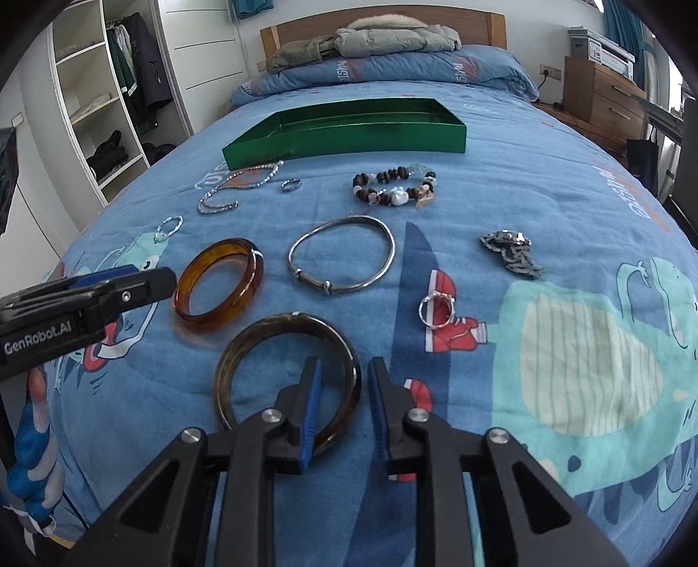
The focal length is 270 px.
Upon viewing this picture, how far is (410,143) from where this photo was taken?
0.26 meters

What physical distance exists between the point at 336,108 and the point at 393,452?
0.52m

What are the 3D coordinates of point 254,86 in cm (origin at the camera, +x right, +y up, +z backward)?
(-48.3, 108.9, -103.8)

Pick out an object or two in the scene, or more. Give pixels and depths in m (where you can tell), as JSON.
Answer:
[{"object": "beaded bracelet", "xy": [392, 187]}, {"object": "empty green tray", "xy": [349, 139], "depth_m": 0.268}, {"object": "amber bangle", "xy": [217, 279]}, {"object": "dark brown bangle", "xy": [244, 349]}, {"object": "small ring", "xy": [436, 307]}, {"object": "silver bangle", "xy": [343, 255]}]

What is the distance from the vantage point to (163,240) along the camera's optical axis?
237 millimetres

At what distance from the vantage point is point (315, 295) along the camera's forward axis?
154 millimetres

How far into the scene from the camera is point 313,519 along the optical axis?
8.0 centimetres

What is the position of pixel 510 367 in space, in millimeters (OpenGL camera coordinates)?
(80, -36, -109)

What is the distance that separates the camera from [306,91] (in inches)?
36.07

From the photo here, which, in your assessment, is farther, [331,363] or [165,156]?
[165,156]

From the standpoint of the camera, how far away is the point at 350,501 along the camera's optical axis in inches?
3.33

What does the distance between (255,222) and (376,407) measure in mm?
184

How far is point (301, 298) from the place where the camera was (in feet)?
0.51

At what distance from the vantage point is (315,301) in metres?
0.15

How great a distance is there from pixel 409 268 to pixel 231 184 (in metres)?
0.24

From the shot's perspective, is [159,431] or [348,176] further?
[348,176]

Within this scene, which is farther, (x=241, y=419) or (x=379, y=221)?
(x=379, y=221)

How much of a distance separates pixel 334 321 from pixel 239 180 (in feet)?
0.78
